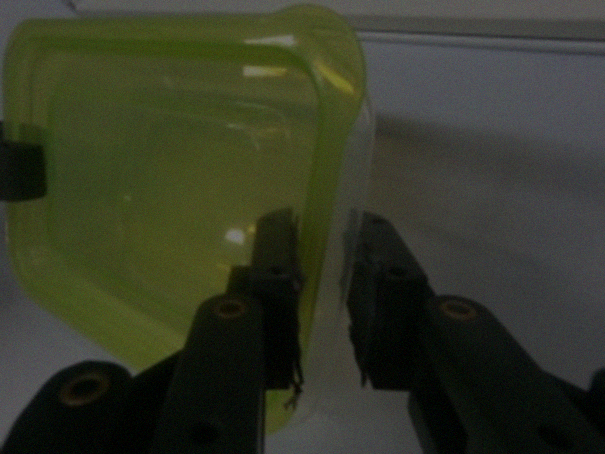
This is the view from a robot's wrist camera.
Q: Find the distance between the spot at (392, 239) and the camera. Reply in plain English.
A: Approximately 9.1 cm.
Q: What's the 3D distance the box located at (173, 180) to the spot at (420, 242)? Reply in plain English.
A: 10.0 cm or so.
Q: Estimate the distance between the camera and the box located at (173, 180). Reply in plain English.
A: Approximately 16.5 cm.
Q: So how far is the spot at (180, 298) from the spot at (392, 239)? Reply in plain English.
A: Approximately 10.3 cm.
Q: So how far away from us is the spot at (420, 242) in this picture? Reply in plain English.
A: Roughly 15.3 cm from the viewpoint.
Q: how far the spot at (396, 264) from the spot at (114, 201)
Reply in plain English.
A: ~13.6 cm
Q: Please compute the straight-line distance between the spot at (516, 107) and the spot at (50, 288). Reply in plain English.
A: About 20.8 cm apart.
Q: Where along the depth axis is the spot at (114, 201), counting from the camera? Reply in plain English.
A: 17.2 cm.
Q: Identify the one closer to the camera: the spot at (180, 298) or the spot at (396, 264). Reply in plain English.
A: the spot at (396, 264)
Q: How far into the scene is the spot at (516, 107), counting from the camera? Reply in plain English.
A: 15.7 cm, roughly.
